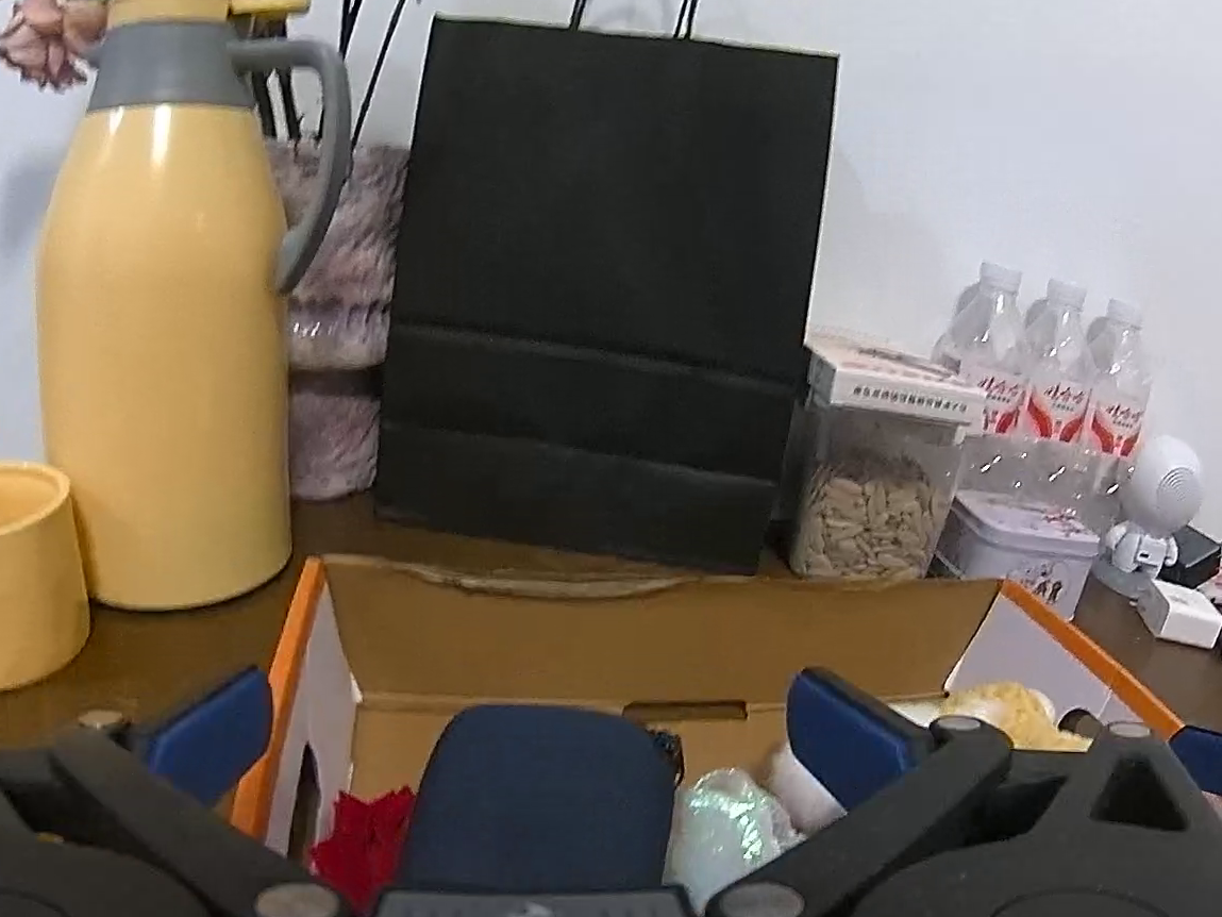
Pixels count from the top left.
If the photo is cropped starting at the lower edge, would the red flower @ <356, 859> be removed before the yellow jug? Yes.
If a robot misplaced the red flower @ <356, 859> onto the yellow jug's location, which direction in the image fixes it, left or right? Right.
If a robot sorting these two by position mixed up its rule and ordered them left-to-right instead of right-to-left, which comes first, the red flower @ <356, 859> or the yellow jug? The yellow jug.
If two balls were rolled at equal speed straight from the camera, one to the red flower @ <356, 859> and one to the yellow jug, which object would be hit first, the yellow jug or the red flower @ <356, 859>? The red flower.
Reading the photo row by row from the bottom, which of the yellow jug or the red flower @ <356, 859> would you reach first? The red flower.
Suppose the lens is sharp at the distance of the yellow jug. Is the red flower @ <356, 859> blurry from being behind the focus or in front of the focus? In front of the focus.
